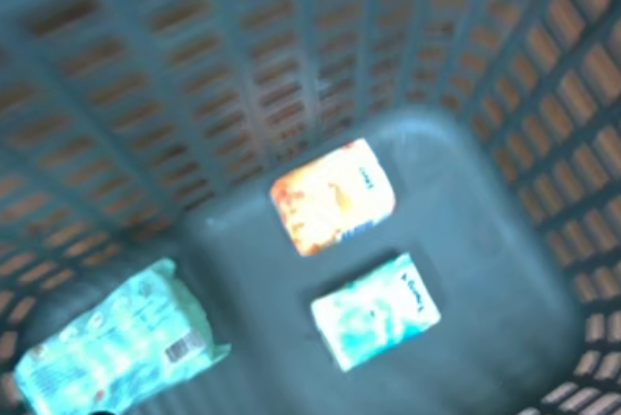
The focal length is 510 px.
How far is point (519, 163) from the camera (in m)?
0.342
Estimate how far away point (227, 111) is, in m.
0.271
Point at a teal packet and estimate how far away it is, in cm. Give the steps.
Pixel: (136, 346)
Opposite edges: (87, 311), (144, 399)
Span in the image = sqrt((144 - 87)^2 + (399 - 311)^2) = 105 px
Physical span ≈ 6.9 cm
Distance = focal length * physical span / span in the image = 510 * 6.9 / 105 = 33.5 cm
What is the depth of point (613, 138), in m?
0.261
